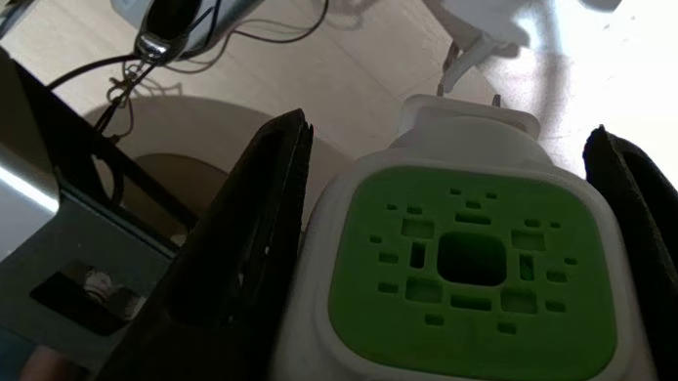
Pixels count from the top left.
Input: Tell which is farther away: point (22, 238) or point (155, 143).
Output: point (155, 143)
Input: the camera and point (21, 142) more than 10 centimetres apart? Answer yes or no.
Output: Yes
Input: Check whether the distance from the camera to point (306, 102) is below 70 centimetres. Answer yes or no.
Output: No
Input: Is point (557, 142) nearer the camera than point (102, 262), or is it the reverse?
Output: point (557, 142)
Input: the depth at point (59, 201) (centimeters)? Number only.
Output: 32
